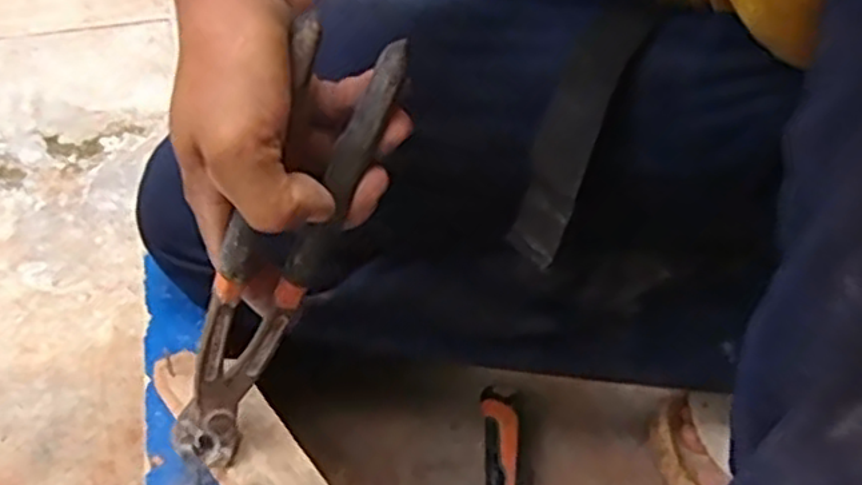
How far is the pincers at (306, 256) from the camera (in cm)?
36.8
